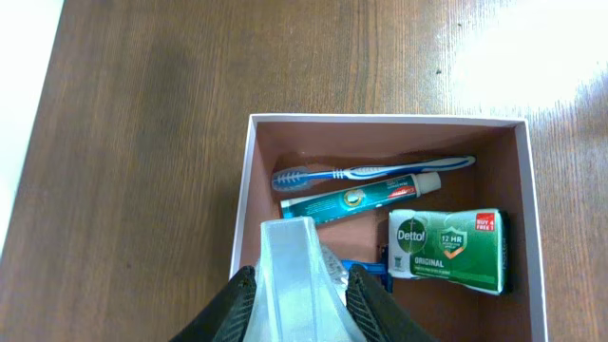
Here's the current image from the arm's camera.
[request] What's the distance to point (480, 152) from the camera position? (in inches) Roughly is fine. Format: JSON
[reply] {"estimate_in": 11}
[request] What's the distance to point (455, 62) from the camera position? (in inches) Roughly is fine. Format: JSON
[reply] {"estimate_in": 12}
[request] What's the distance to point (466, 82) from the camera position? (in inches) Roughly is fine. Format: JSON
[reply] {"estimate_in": 12}
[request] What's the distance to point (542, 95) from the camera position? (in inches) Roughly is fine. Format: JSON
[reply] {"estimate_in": 11}
